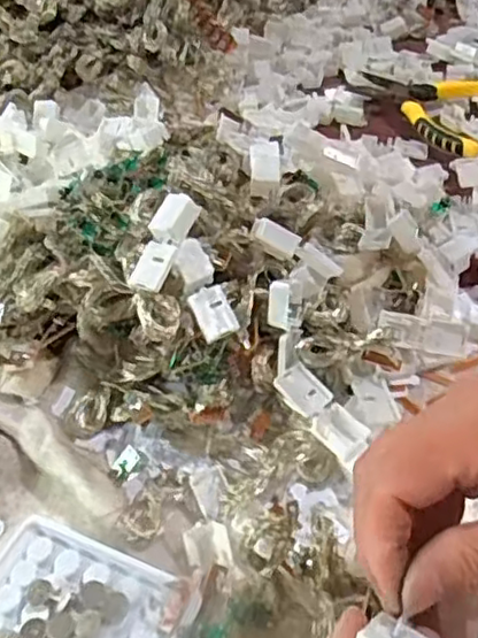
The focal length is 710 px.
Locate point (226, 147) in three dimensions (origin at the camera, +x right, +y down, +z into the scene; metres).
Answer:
(-0.008, -0.112, 0.456)

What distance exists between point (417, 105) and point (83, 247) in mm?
340

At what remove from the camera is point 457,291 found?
17.81 inches

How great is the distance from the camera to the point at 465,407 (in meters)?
0.242

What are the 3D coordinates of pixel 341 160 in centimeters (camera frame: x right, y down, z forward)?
(7.7, -11.9, 52.2)

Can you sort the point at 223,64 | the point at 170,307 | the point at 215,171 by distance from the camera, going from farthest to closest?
the point at 223,64 → the point at 215,171 → the point at 170,307

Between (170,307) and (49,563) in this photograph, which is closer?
(49,563)

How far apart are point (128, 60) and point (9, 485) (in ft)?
1.199

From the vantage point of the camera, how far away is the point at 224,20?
0.651 m

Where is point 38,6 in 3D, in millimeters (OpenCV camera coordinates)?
(-176, -273, 594)

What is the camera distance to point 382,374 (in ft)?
1.314

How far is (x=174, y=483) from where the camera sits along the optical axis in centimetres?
38.6

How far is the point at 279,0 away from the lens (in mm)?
758

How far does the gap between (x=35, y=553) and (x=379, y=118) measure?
0.459 meters

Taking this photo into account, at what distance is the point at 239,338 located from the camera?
0.392 m

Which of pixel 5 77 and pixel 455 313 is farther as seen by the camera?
pixel 5 77

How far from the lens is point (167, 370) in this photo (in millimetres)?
409

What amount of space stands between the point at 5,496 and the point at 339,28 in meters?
0.572

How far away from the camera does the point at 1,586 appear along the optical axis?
0.337m

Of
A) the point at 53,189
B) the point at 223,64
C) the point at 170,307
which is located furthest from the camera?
the point at 223,64

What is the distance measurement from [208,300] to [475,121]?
1.121 feet

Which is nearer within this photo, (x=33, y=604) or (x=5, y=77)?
(x=33, y=604)

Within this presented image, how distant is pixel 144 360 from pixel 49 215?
0.355ft
